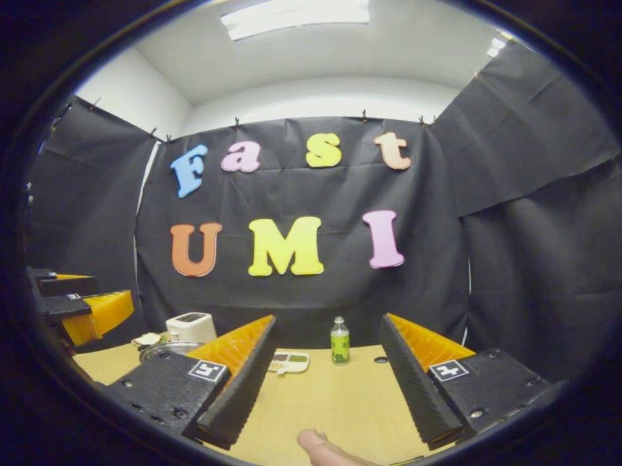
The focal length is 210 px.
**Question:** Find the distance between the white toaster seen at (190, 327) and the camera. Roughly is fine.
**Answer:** Roughly 58 cm from the viewpoint.

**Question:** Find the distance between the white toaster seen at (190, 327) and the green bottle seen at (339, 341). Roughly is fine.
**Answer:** That's roughly 52 cm.

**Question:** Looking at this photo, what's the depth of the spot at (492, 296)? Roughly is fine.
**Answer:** Around 58 cm.

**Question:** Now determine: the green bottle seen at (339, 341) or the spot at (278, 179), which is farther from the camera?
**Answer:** Farther: the spot at (278, 179)

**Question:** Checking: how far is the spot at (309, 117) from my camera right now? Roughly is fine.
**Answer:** Somewhere near 112 cm.

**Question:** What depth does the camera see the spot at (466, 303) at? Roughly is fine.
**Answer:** Approximately 78 cm.

